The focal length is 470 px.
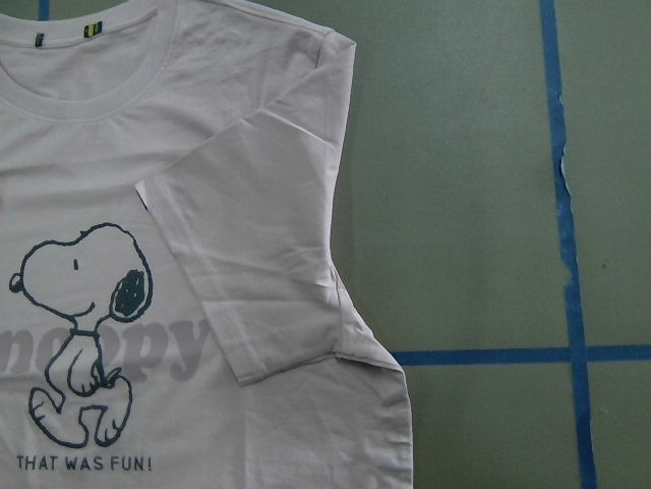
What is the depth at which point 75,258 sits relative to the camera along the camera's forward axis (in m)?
0.371

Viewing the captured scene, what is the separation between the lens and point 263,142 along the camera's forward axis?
35.5cm

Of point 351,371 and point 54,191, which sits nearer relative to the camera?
point 351,371

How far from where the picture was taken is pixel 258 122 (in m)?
0.358

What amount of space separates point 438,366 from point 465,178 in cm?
13.2

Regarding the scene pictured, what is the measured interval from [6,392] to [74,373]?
0.061m

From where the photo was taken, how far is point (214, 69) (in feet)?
1.209

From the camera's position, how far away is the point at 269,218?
1.140ft

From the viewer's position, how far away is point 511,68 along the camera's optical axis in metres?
0.334

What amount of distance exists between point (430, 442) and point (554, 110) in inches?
9.60

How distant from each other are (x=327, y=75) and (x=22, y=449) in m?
0.369

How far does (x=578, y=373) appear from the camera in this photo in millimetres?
308

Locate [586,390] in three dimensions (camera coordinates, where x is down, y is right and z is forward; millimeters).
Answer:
(96, 169, 306)

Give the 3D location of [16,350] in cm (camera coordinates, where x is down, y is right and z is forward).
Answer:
(8.5, -24.4, 37.0)

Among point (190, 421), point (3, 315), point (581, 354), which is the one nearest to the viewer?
point (581, 354)

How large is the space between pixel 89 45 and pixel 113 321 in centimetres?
22.7

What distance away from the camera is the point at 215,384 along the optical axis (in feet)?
1.125

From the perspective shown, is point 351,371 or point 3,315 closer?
point 351,371

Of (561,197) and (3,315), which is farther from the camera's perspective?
(3,315)

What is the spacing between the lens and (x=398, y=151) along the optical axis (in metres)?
0.341

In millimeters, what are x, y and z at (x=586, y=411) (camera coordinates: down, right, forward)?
(109, 169, 305)

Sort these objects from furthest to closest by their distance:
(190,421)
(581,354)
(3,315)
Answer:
1. (3,315)
2. (190,421)
3. (581,354)

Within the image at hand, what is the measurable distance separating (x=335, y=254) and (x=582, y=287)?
0.168m
